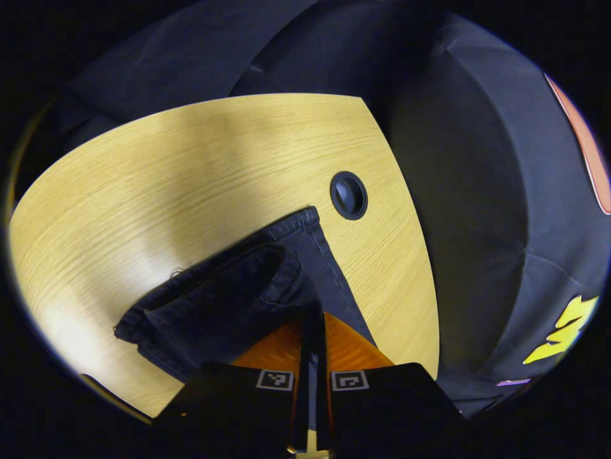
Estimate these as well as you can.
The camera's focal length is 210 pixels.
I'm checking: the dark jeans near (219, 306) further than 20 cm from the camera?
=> no
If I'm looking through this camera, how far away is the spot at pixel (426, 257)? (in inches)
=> 13.5 in, roughly.
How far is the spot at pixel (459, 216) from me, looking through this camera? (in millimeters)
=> Estimated at 262 mm.
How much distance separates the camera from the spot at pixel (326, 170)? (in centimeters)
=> Roughly 20.6 cm.
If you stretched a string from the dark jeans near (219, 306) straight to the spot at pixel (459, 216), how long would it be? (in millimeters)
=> Estimated: 350 mm.
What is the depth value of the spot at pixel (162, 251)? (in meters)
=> The depth is 0.110 m.
